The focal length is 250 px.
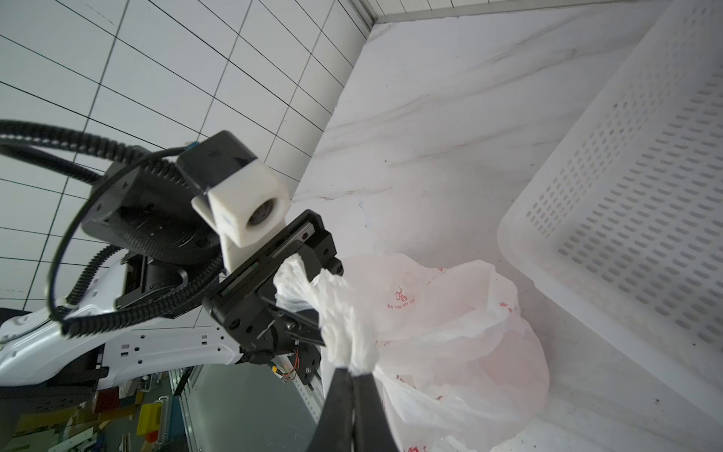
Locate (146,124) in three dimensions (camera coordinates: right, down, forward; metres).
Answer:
(-0.409, -0.189, 0.504)

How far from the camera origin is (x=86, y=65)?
42.7 centimetres

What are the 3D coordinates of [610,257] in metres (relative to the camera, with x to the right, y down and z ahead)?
(0.306, 0.035, 0.297)

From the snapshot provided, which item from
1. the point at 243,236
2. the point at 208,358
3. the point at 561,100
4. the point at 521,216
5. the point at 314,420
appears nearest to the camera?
the point at 243,236

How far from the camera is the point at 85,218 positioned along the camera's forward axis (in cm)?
18.2

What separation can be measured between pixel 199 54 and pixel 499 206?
2.063ft

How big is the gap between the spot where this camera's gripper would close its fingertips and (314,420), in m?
0.53

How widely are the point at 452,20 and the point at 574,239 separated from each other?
1.537ft

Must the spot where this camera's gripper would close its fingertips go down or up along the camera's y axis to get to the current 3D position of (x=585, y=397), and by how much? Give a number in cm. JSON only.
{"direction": "down", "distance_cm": 13.1}

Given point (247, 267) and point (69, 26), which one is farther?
point (69, 26)

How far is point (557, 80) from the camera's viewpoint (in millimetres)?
376

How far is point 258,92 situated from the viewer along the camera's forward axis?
0.61 meters

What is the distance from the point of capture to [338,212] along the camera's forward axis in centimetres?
60.7

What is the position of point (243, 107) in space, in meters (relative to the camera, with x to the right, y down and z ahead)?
(-0.256, -0.263, 0.605)

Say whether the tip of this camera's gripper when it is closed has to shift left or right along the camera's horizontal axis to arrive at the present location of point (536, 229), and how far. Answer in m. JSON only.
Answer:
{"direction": "right", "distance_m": 0.224}

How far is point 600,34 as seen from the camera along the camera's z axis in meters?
0.36

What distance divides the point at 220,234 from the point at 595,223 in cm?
41.4

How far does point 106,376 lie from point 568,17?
0.83 m

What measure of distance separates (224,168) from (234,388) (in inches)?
30.66

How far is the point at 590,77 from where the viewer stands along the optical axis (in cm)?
35.2

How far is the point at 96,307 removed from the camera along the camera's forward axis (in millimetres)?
260

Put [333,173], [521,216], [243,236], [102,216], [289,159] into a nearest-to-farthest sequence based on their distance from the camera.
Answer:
[243,236]
[102,216]
[521,216]
[333,173]
[289,159]

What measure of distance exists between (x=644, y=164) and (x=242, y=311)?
1.489 feet

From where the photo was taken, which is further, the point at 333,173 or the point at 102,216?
the point at 333,173

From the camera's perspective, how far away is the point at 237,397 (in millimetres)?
686

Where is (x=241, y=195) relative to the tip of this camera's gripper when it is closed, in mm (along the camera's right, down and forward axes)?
(-53, -64, 26)

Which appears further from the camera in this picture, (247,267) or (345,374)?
(247,267)
